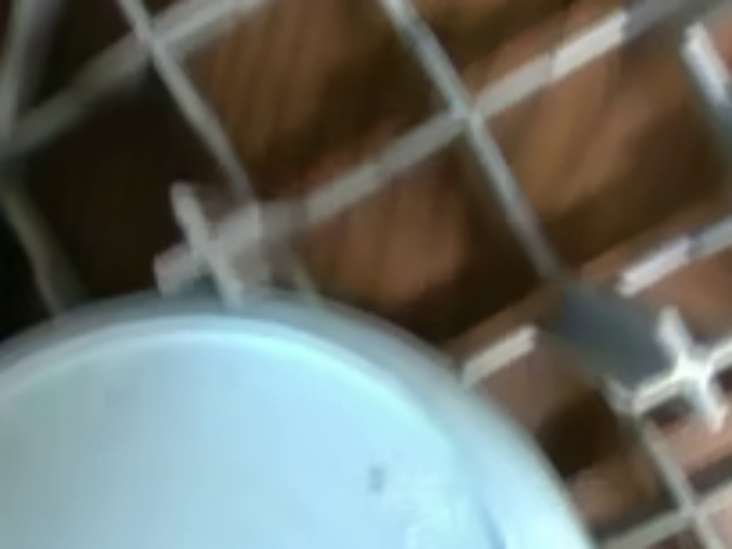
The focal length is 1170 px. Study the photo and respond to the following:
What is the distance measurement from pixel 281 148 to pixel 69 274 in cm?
4.5

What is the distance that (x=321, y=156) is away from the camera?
8.39 inches

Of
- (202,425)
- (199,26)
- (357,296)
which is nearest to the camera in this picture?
(202,425)

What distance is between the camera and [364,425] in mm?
126

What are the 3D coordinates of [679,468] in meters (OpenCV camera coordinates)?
(0.054, 0.034, 0.209)

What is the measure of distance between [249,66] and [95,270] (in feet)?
0.152

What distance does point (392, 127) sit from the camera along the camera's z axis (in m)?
0.213

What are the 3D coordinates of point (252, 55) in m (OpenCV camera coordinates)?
(-0.021, -0.038, 0.211)

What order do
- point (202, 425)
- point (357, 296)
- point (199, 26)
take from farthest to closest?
point (357, 296) → point (199, 26) → point (202, 425)

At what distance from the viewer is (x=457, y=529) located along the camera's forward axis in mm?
122

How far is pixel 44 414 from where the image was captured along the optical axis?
128 mm

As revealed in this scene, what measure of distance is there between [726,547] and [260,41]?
0.123 metres

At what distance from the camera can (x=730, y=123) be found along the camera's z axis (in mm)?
198

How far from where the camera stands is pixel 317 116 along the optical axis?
0.212m

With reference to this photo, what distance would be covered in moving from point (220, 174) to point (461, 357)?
54mm

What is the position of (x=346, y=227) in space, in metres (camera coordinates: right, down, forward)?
(-0.004, -0.008, 0.213)

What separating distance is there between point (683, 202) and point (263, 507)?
11.7 cm

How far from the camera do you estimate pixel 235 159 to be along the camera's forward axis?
20.5 cm

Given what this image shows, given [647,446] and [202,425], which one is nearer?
[202,425]

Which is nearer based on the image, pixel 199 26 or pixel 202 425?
pixel 202 425

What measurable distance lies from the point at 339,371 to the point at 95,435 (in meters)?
0.028

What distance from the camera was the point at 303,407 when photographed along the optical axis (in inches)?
4.97
